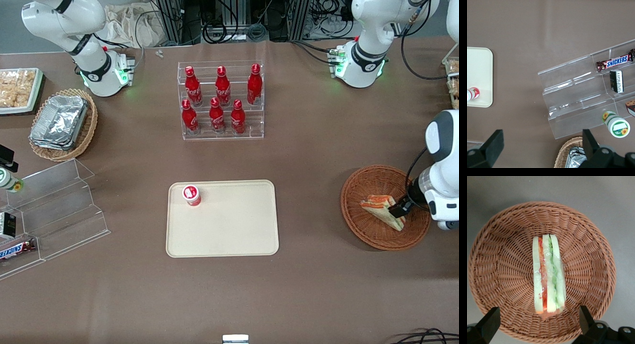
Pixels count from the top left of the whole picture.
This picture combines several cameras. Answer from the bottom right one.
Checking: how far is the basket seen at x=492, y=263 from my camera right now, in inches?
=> Depth: 11.9 inches.
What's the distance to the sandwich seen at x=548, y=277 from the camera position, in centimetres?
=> About 23.5 centimetres from the camera.
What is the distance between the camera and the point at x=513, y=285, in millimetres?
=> 316 millimetres or so.
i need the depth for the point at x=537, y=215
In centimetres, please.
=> The point at x=537, y=215 sits about 26.6 centimetres away.
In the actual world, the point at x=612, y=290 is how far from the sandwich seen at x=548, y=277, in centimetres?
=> approx 13.2 centimetres
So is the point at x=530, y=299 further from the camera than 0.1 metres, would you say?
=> yes
